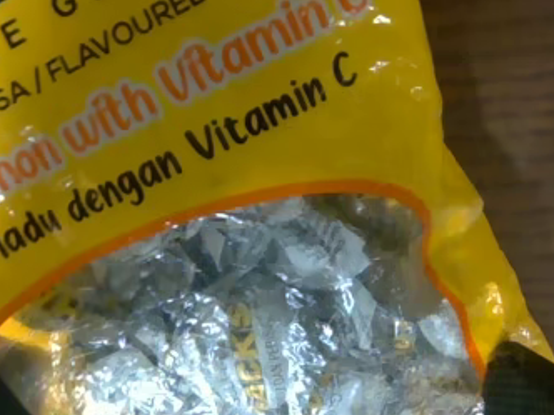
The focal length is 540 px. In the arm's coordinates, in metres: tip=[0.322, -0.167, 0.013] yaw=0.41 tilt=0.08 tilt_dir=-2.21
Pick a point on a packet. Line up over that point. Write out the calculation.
Packet: pixel (82, 89)
Going straight down, the gripper lands at: (255, 386)
Gap right in the picture ≈ -0.021 m
Gap up in the picture ≈ 0.054 m
Picture right, in the arm's axes = (cos(yaw), sin(yaw)) = (cos(0.41), sin(0.41)) = (0.917, 0.399)
Picture up, in the arm's axes = (-sin(yaw), cos(yaw)) = (-0.399, 0.917)
Move = gap right · picture right + gap up · picture up = -0.021 · (0.917, 0.399) + 0.054 · (-0.399, 0.917) = (-0.041, 0.041) m
New position = tip + move = (0.322, -0.167) + (-0.041, 0.041) = (0.281, -0.126) m
Length of the move = √((-0.041)² + 0.041²) = 0.058 m
Lined up to begin with (within 0.02 m)? 0.058 ≥ 0.02, so no
